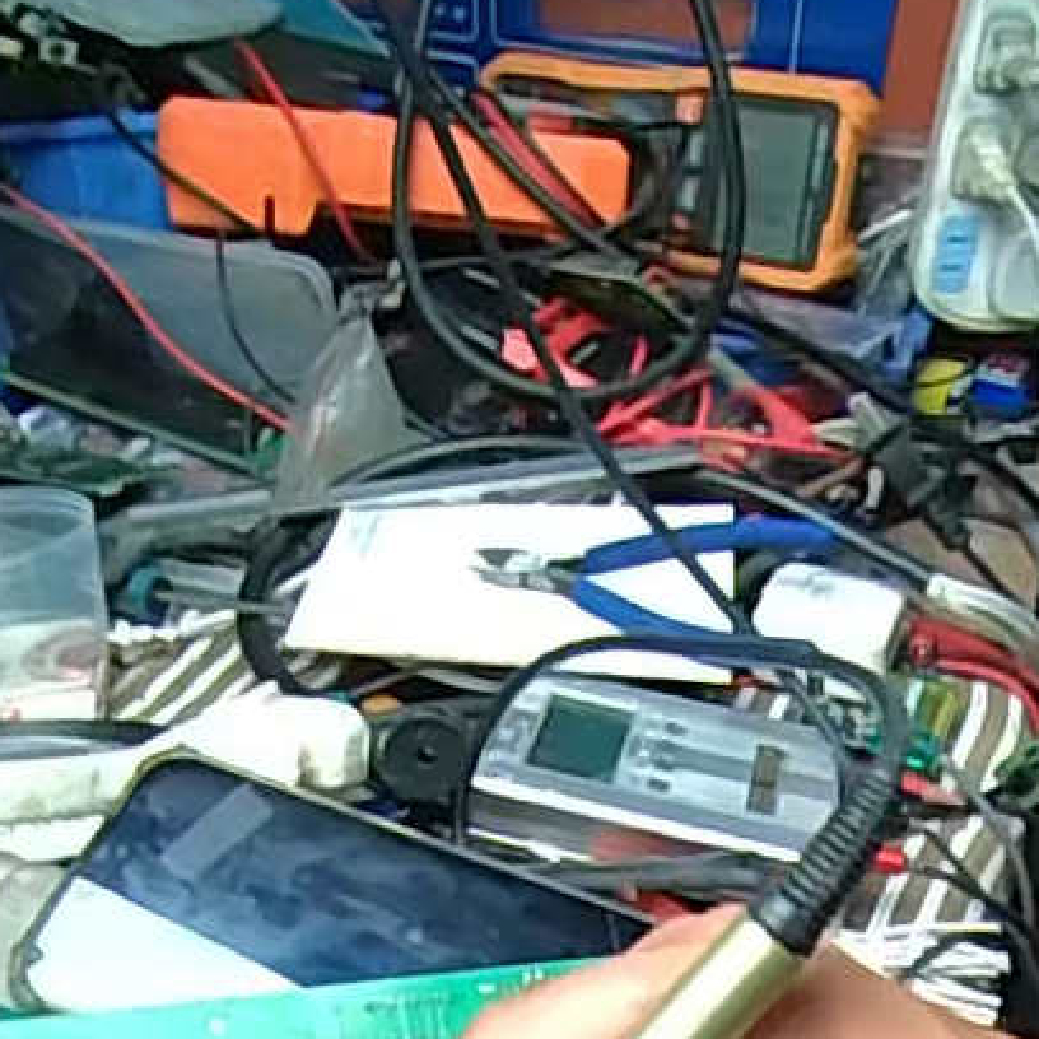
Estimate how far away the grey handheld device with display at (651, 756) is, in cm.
45.7
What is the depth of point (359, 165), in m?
0.564
